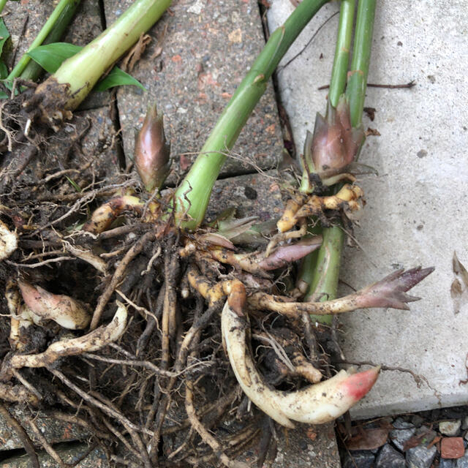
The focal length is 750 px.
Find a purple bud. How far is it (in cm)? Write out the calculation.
Position in the image: (152, 151)
Edges: (151, 105), (152, 191)
Apparent size = sqrt((152 - 151)**2 + (191 - 105)**2) = 86 px
Actual size ~ 5.2 cm
Distance = focal length * actual size / apparent size = 750 * 5.2 / 86 = 45.3 cm
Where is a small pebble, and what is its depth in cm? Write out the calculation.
Position in the image: (389, 458)
Edges: (377, 456), (404, 460)
Apparent size = sqrt((404 - 377)**2 + (460 - 456)**2) = 27 px
Actual size ~ 1.8 cm
Distance = focal length * actual size / apparent size = 750 * 1.8 / 27 = 50.0 cm
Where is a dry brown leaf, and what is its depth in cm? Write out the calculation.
Position in the image: (135, 53)
Edges: (123, 70), (148, 34)
Apparent size = sqrt((148 - 123)**2 + (70 - 34)**2) = 44 px
Actual size ~ 3.0 cm
Distance = focal length * actual size / apparent size = 750 * 3.0 / 44 = 51.1 cm
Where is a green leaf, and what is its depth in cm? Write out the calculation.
Position in the image: (64, 53)
Edges: (32, 50), (143, 88)
Apparent size = sqrt((143 - 32)**2 + (88 - 50)**2) = 117 px
Actual size ~ 7.8 cm
Distance = focal length * actual size / apparent size = 750 * 7.8 / 117 = 50.0 cm
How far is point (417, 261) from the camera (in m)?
0.505
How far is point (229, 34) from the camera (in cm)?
52.7
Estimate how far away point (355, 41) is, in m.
0.487
